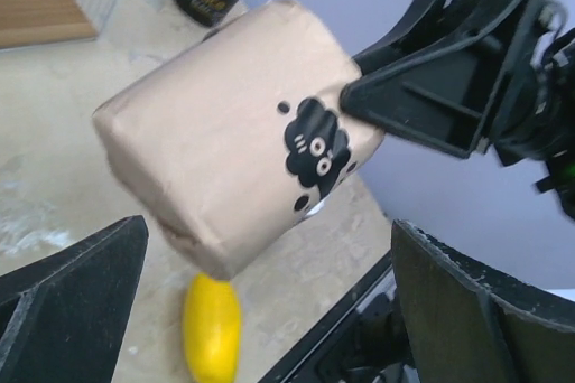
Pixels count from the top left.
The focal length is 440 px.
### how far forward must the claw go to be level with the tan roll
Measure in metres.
0.055

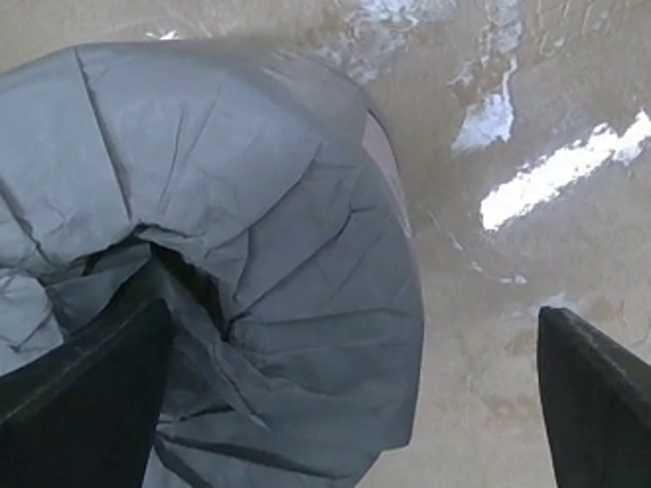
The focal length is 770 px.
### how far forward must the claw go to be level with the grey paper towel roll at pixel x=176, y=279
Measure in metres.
0.008

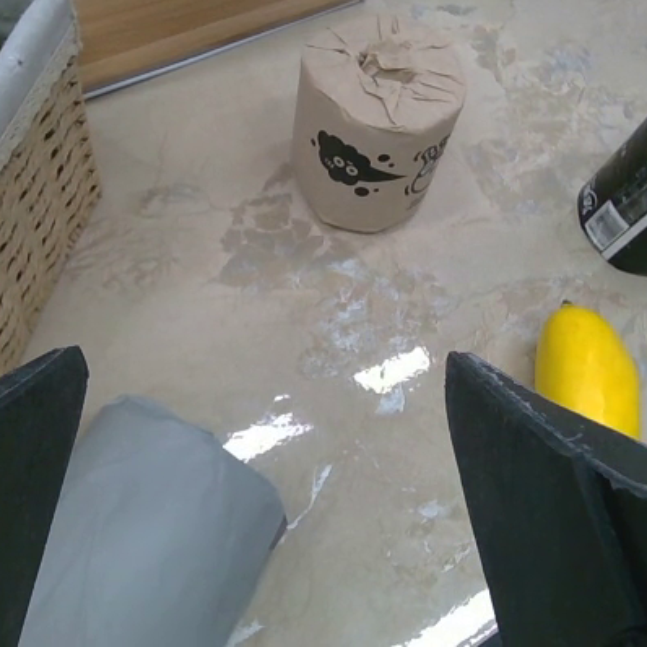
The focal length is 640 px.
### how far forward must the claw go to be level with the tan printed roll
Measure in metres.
0.227

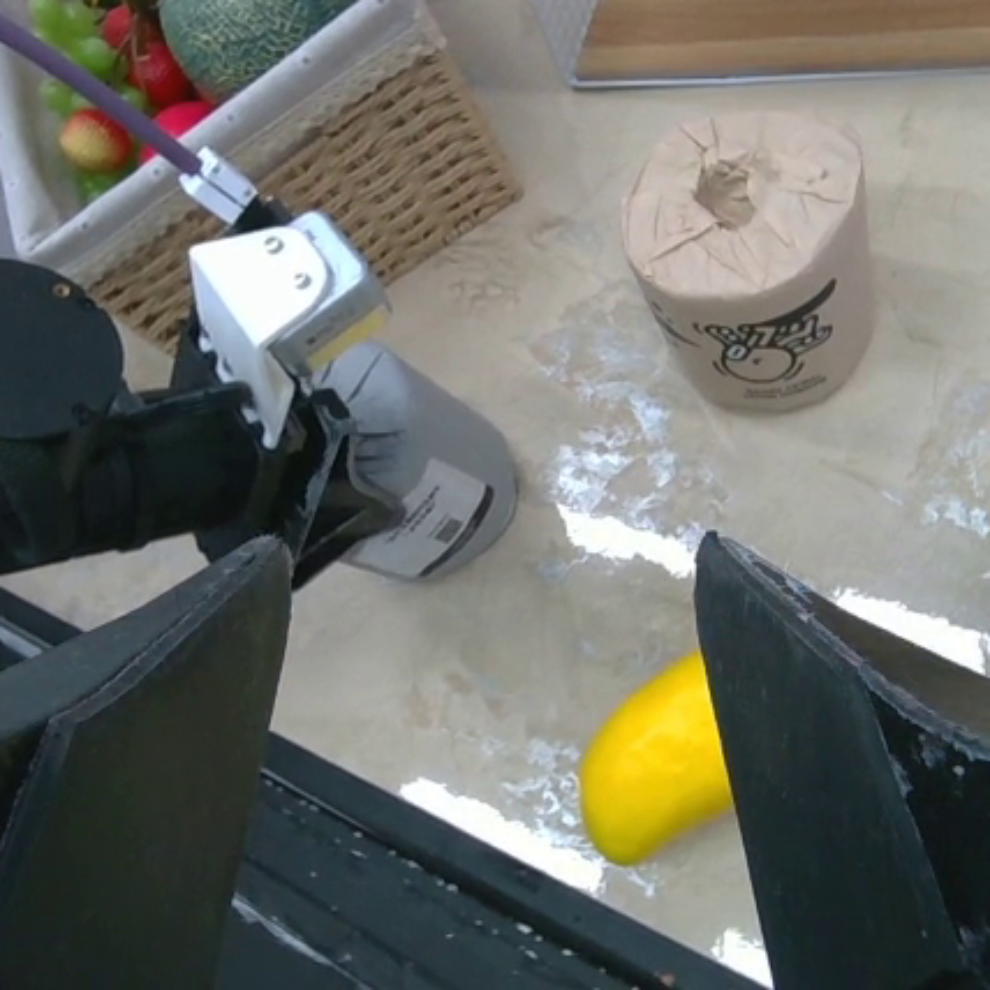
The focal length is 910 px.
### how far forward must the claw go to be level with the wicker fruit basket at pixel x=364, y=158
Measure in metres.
0.378

